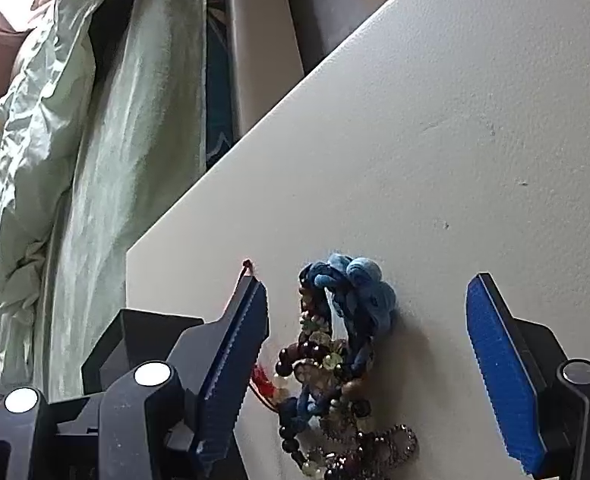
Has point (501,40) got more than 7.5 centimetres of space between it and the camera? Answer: Yep
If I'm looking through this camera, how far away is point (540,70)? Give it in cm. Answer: Looks like 14.7 centimetres.
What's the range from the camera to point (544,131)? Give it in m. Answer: Roughly 0.144 metres.
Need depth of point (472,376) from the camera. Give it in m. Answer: The camera is 0.156 metres from point (472,376).
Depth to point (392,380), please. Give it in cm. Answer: That's 18.6 centimetres.
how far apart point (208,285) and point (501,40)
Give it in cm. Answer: I get 23.5 centimetres.
